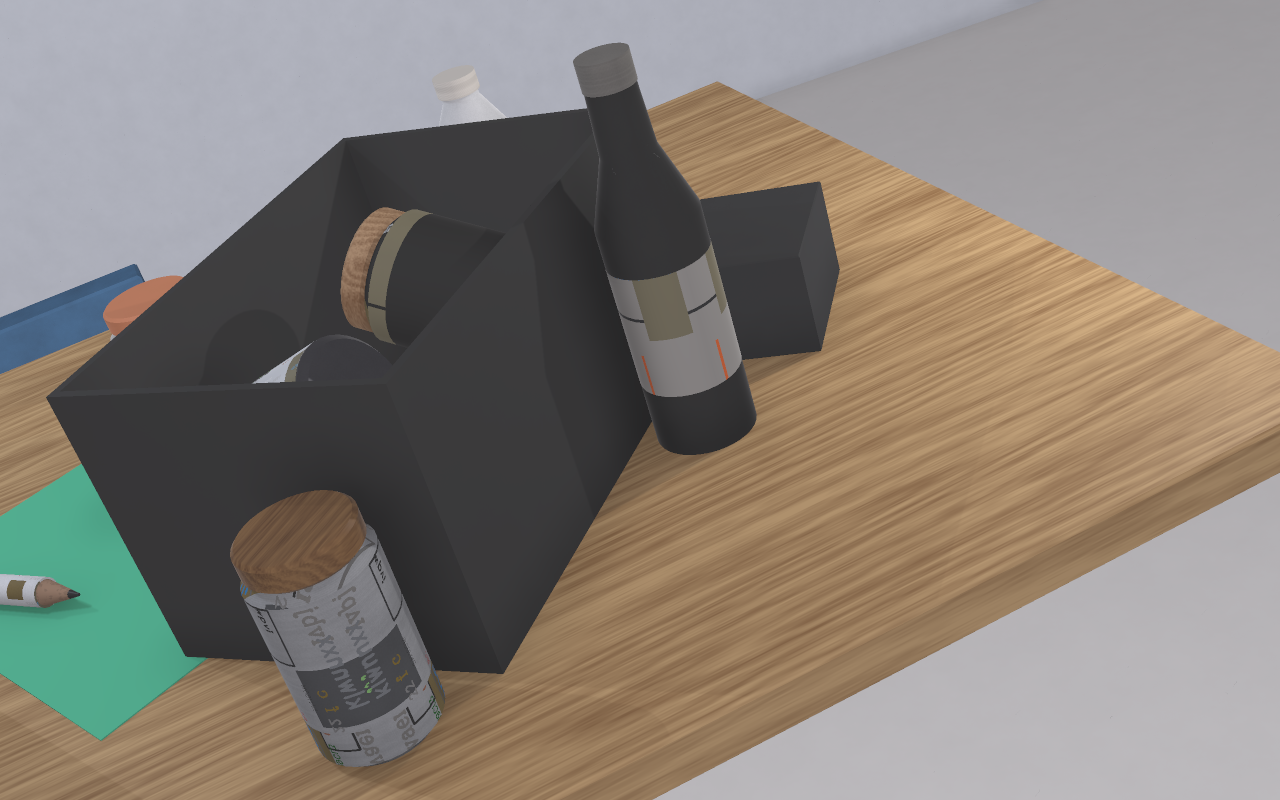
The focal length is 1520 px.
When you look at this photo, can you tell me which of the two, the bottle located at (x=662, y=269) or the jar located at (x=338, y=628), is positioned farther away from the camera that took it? The bottle.
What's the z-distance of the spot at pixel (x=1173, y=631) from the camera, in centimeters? 182.5 cm.
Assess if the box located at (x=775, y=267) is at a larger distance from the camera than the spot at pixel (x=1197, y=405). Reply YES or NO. YES.
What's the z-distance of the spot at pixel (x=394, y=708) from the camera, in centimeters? 69.8 cm.
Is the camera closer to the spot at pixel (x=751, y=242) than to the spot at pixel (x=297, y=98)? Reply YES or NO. YES.
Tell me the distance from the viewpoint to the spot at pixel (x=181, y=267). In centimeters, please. 356.6 cm.
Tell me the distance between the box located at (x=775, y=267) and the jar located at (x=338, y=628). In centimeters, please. 36.6 cm.
